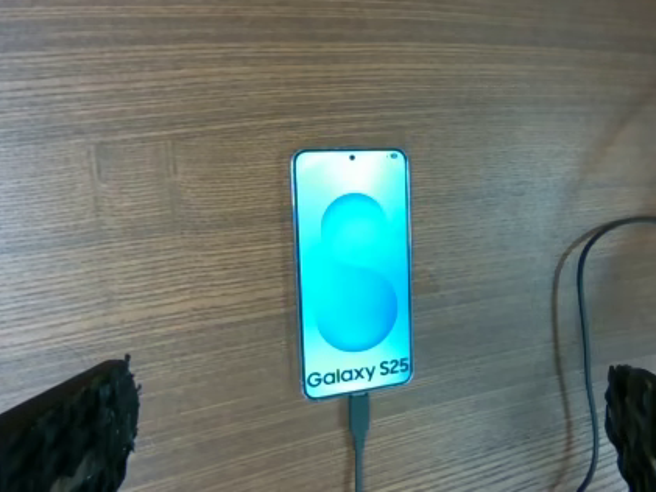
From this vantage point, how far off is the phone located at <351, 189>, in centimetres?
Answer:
29.5 cm
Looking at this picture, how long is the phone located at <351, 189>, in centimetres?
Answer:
14.4 cm
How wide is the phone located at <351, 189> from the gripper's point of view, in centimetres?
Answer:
6.9 cm
